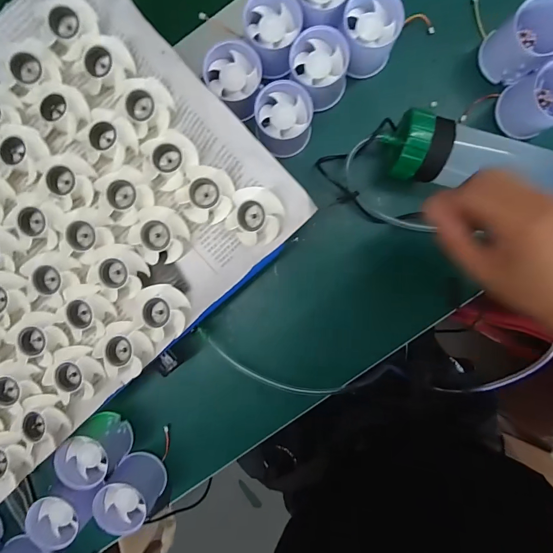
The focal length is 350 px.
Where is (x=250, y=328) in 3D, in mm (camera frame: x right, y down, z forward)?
(-28, 56, 382)

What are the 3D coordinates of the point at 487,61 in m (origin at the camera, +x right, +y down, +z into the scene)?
(0.208, -0.212, 0.349)

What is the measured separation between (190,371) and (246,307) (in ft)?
0.30

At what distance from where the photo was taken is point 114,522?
34.3 cm

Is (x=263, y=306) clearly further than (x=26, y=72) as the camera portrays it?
Yes

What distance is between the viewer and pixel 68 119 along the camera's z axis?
271 mm

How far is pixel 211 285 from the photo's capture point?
286 mm

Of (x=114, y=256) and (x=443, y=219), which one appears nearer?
(x=443, y=219)

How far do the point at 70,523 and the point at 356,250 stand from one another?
39.9 centimetres

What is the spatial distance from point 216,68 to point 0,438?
0.36 meters

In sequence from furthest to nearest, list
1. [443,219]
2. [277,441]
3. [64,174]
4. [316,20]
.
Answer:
[277,441], [316,20], [64,174], [443,219]

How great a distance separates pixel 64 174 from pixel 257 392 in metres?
0.30

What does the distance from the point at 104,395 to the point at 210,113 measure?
0.781 ft

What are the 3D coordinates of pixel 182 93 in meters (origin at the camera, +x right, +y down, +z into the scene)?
(-0.074, -0.142, 0.275)

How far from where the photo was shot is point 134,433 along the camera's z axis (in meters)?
0.38

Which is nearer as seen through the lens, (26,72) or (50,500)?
(26,72)

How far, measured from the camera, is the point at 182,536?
1.34 metres

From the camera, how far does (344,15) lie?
309 mm

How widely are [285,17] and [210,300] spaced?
0.871 ft

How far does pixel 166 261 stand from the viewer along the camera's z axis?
28.6cm

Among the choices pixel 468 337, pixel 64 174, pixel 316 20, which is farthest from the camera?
pixel 468 337

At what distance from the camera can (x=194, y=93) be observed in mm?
270

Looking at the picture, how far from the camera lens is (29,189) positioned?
28.2 cm
